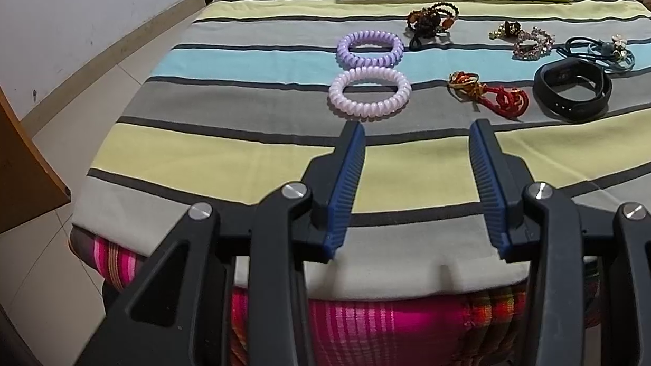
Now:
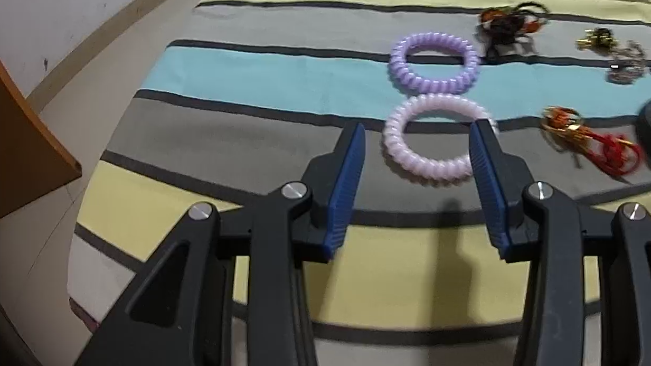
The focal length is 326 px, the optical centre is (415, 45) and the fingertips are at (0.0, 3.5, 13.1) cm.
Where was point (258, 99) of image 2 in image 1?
[241, 76]
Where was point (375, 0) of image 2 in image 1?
[330, 14]
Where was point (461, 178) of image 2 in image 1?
[380, 115]
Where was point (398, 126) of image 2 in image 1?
[339, 86]
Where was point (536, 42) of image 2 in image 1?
[452, 35]
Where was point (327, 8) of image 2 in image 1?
[294, 20]
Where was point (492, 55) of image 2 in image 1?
[415, 44]
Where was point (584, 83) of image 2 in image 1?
[490, 60]
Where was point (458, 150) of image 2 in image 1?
[380, 98]
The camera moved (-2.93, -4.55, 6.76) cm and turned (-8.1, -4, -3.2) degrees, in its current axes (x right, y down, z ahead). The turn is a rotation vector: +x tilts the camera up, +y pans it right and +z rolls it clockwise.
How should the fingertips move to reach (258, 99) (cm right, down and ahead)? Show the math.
Match in image 1: (241, 76)
Lens distortion: large, but it mostly cancels out here
Without the rotation = (241, 76) rotated by (8.1, 4, 3.2) degrees = (269, 21)
Parallax in y = 21 - 99 = -78 px
Pixels from centre = 21 - 45 = -24 px
Depth = (focal length * move down - pixels from centre * move ahead) / parallax = (326 * (-4.55) - (-24) * 6.76) / (-78) = (-1483.3 - (-162.24)) / (-78) = -1321.06 / (-78) = 16.9 cm
Right of the camera ≈ -9.0 cm
Down from the camera ≈ 3.1 cm
From the fingertips = (right, down, depth) - fingertips = (-9.0, 3.1, 16.9) - (0.0, 3.5, 13.1) = (-9.0, -0.4, 3.8) cm
Would closing now pinch that exact spot? no
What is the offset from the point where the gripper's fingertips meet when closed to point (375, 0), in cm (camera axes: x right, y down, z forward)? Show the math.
Match in image 1: (330, 14)
Lens distortion: small
Without the rotation = (330, 14) rotated by (8.1, 4, 3.2) degrees = (355, -37)
Parallax in y = -37 - 0 = -37 px
Pixels from centre = -37 - 45 = -82 px
Depth = (focal length * move down - pixels from centre * move ahead) / parallax = (326 * (-4.55) - (-82) * 6.76) / (-37) = (-1483.3 - (-554.32)) / (-37) = -928.98 / (-37) = 25.1 cm
Right of the camera = (x - centre x) * depth / focal length = (375 - 415) * 25.1 / 326 = -3.1 cm
Down from the camera = (y - centre y) * depth / focal length = (0 - 45) * 25.1 / 326 = -3.5 cm
From the fingertips = (right, down, depth) - fingertips = (-3.1, -3.5, 25.1) - (0.0, 3.5, 13.1) = (-3.1, -7.0, 12.0) cm
Would closing now pinch that exact spot? no
